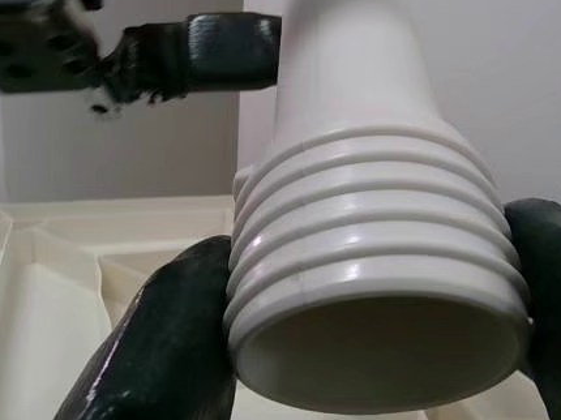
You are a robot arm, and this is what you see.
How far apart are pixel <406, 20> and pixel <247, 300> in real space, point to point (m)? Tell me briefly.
roughly 0.076 meters
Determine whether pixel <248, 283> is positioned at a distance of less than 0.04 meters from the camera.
no
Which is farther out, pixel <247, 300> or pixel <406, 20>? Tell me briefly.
Pixel <406, 20> is further.
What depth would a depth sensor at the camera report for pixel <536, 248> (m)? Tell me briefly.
I'd estimate 0.071 meters.
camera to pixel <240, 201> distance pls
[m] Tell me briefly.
Maybe 0.084 meters.
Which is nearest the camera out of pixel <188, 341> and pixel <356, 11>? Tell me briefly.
It looks like pixel <188, 341> is nearer.
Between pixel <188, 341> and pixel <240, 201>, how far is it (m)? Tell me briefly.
roughly 0.026 meters
